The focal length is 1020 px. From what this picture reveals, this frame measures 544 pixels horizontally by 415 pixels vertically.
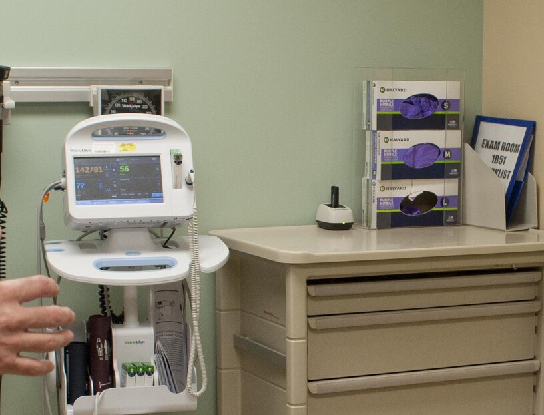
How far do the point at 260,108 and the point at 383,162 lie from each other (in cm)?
39

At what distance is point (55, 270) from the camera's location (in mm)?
2284

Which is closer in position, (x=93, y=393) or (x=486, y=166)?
(x=93, y=393)

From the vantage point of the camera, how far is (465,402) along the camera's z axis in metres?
2.67

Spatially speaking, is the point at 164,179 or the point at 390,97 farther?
the point at 390,97

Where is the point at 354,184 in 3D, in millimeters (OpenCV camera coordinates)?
(245, -66, 3062)

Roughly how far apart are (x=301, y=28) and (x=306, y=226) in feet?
1.87

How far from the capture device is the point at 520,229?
298 centimetres

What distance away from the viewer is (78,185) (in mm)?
2378

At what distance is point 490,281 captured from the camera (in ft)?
8.74

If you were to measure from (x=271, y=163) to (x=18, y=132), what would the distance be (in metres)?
0.73

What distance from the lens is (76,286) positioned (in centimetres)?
275

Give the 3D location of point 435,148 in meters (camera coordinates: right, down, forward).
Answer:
(0.47, -0.17, 2.99)

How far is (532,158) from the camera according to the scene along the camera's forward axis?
3023 millimetres

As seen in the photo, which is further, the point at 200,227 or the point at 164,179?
the point at 200,227

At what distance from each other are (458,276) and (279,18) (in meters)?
0.90

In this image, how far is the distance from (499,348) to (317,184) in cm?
71

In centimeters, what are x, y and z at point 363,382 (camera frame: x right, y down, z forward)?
(23, 43, 251)

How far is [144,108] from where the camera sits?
2.71m

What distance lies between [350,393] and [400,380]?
0.13 metres

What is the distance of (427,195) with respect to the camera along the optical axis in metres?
2.95
